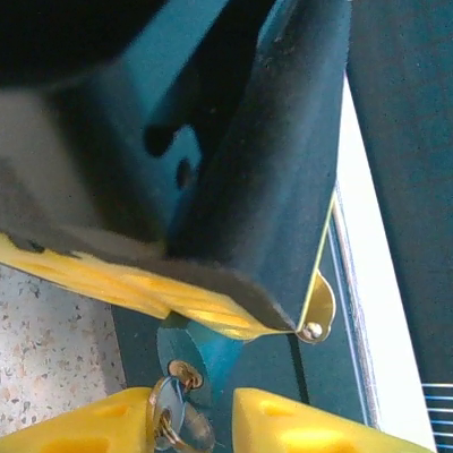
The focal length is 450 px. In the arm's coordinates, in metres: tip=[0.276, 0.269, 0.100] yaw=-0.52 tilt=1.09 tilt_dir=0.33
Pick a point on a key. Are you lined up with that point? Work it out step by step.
Key: at (181, 427)
Going straight down, the gripper lands at: (188, 408)
Error right in the image ≈ -0.001 m
Error up in the image ≈ -0.004 m
Image right, in the arm's axes = (cos(yaw), sin(yaw)) = (cos(-0.52), sin(-0.52)) = (0.868, -0.497)
Image up, in the arm's axes = (-sin(yaw), cos(yaw)) = (0.497, 0.868)
Move = error right × image right + error up × image up = -0.001 × (0.868, -0.497) + (-0.004) × (0.497, 0.868) = (-0.003, -0.003) m
Target = tip + move = (0.276, 0.269) + (-0.003, -0.003) = (0.273, 0.266) m
Distance to move = √((-0.003)² + (-0.003)²) = 0.004 m
Lined up (within 0.02 m)? 0.004 < 0.02, so yes
